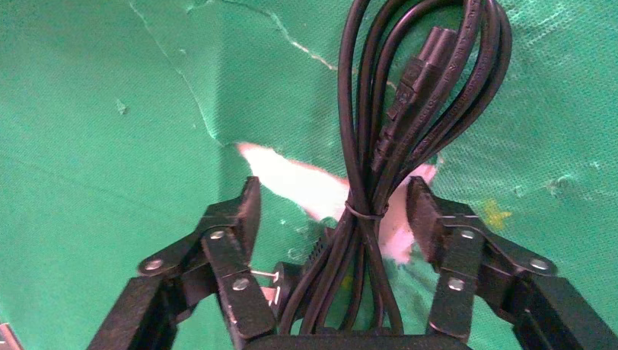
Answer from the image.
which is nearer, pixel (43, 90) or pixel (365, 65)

Pixel (365, 65)

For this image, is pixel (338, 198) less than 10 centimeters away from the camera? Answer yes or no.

No

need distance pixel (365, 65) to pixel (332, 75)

1.6 centimeters

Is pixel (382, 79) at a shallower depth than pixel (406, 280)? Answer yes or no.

Yes

